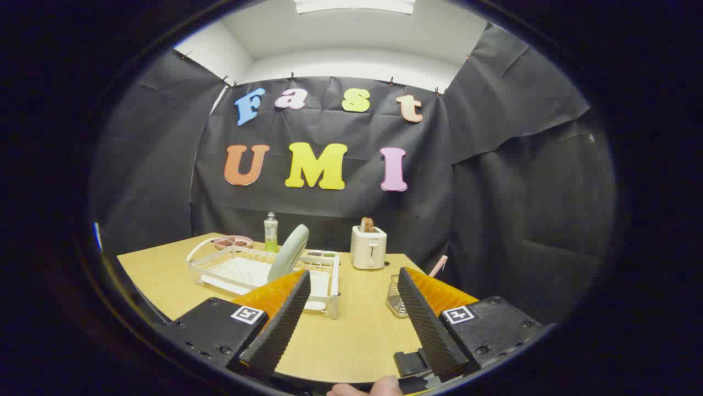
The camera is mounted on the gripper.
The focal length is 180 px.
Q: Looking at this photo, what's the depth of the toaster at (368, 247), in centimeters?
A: 65.4 centimeters
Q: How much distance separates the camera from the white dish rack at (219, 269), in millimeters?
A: 391 millimeters
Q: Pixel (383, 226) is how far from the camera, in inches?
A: 40.0 inches
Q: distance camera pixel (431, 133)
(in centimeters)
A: 107.7 centimeters
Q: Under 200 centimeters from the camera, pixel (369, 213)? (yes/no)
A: Yes
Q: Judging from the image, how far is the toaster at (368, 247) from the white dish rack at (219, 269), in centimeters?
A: 55.1 centimeters
